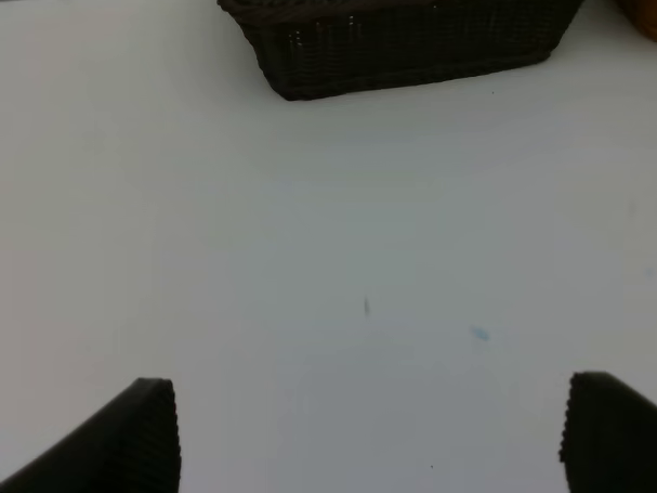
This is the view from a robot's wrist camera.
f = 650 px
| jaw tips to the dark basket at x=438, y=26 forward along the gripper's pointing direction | 17 in |
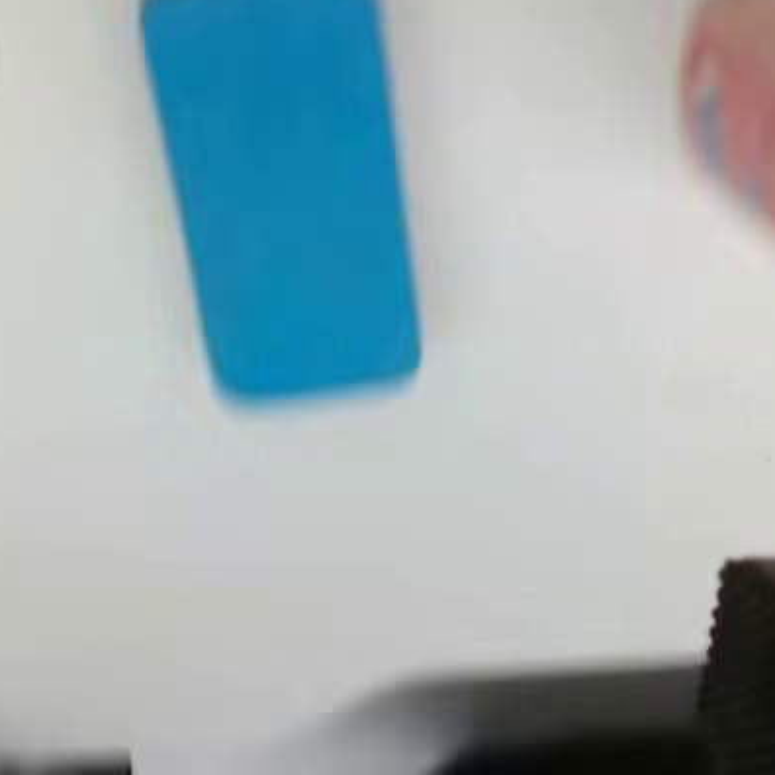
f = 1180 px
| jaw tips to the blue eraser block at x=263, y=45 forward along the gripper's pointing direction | 6 in |
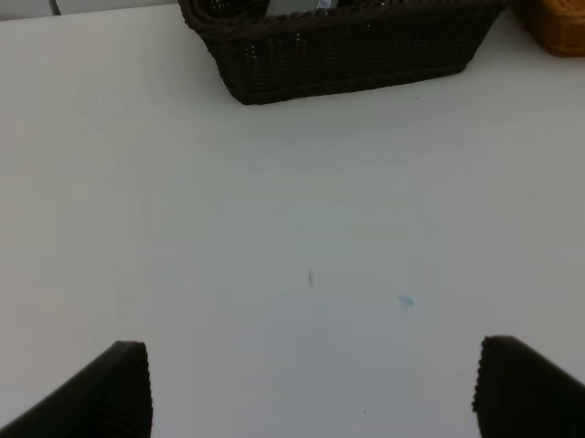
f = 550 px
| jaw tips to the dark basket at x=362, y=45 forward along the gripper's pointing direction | 17 in |
